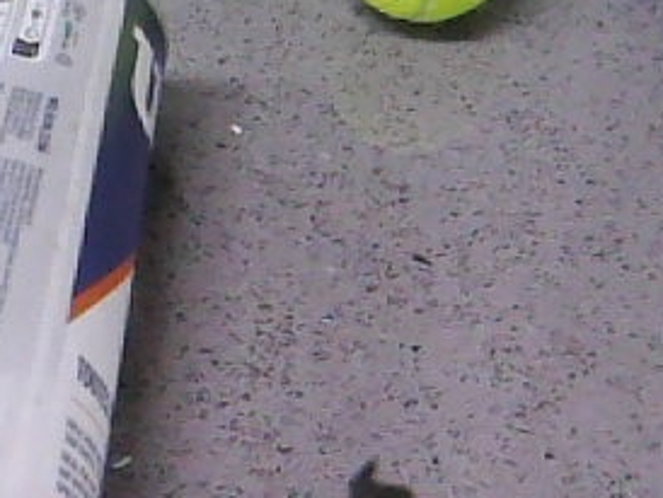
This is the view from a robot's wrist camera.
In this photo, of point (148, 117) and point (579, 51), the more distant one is point (579, 51).
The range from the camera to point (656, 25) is 436 mm.
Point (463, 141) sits 392 mm from the camera.
